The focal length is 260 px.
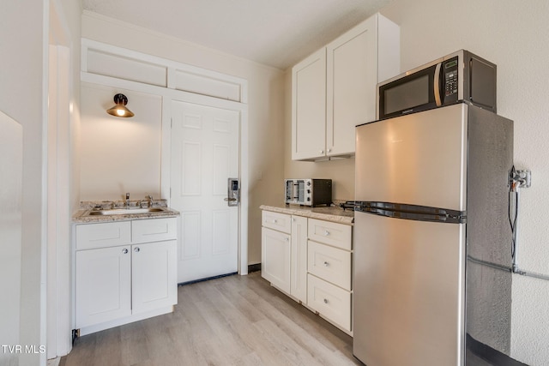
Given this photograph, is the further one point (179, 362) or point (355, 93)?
point (355, 93)

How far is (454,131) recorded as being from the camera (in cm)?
119

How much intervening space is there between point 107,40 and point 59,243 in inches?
77.0

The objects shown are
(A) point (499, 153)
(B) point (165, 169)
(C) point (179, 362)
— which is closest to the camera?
(A) point (499, 153)

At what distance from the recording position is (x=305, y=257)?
7.38ft

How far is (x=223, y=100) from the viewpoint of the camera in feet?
10.2

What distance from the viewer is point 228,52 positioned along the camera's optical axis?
3.14 metres

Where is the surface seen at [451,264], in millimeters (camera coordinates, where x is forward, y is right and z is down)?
(1184, 814, 374)

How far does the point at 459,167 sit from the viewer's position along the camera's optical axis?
1.17 m

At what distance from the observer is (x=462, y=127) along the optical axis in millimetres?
1169

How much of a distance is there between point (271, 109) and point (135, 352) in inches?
116

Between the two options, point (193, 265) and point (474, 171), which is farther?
point (193, 265)

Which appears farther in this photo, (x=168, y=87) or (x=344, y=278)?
(x=168, y=87)

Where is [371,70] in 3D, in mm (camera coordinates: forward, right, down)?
(1964, 742, -856)

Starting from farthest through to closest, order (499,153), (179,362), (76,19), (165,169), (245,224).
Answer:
(245,224), (165,169), (76,19), (179,362), (499,153)

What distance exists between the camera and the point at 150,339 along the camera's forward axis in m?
1.90

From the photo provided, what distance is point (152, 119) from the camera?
2.72 m

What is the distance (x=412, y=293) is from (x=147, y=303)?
77.0 inches

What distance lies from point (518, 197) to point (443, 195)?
681 mm

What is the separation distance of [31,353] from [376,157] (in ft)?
5.71

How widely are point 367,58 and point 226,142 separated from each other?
1846mm

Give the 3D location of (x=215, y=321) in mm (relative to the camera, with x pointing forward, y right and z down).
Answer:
(2146, -489, 1150)

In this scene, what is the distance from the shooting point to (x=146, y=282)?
2104 mm
